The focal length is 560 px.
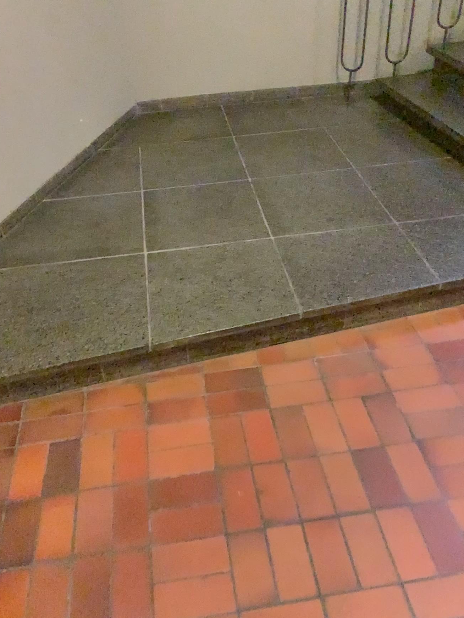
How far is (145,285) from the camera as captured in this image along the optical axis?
7.17ft

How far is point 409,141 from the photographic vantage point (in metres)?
3.18

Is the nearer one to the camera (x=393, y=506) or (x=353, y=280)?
(x=393, y=506)

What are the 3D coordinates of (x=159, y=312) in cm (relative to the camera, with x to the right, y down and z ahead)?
(-26, 1, 205)

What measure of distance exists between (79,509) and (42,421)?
0.38 meters

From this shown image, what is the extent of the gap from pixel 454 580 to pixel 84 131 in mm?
2725

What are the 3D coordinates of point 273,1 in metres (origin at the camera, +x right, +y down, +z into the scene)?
(0.25, -1.89, 3.43)

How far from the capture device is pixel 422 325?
2.15m

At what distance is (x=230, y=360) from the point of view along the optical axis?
206cm

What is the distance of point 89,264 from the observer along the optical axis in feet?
7.62

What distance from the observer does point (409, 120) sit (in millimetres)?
3324

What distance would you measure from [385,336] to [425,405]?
35cm

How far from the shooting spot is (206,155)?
10.3 feet

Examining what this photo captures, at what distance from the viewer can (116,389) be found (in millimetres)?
1975

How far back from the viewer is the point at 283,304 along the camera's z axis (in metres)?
2.05

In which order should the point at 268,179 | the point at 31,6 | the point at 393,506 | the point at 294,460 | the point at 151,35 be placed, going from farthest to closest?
the point at 151,35 → the point at 268,179 → the point at 31,6 → the point at 294,460 → the point at 393,506

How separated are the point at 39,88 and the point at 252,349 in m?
1.62

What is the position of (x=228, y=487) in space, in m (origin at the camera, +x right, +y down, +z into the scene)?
(-0.01, 0.52, 1.65)

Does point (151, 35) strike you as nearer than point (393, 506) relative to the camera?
No

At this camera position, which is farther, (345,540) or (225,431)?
(225,431)

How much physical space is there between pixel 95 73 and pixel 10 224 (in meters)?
1.08

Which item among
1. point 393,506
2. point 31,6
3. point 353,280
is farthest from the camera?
point 31,6

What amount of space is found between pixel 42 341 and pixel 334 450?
1.05 m
